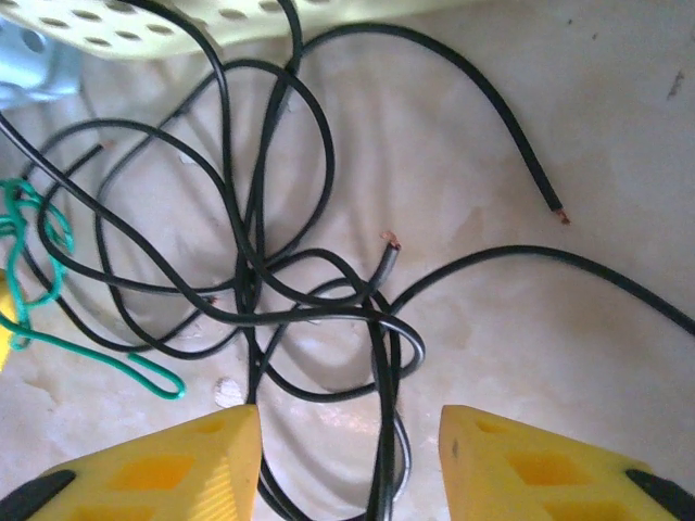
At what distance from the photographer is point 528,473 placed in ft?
0.24

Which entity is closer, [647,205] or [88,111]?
[647,205]

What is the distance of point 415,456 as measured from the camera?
0.14m

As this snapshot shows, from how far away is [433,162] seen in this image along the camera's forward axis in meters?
0.14

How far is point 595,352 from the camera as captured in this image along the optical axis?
0.12 meters

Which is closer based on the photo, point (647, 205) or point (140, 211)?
point (647, 205)

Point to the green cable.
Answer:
(15,257)

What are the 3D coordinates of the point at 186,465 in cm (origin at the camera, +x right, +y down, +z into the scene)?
(-2.7, 3.3, 7.0)

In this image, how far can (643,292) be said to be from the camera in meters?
0.12

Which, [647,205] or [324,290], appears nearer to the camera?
[647,205]

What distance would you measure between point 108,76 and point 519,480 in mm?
211

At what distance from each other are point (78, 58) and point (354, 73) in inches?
4.93

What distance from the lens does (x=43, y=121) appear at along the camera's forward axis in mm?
199

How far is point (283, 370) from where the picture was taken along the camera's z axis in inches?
6.28

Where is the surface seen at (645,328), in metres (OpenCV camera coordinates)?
(0.083, 0.018, 0.118)

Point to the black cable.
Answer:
[261, 271]

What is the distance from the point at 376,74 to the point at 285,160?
0.04 meters

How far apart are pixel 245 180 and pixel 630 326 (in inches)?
5.31

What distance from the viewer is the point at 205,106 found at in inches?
6.55
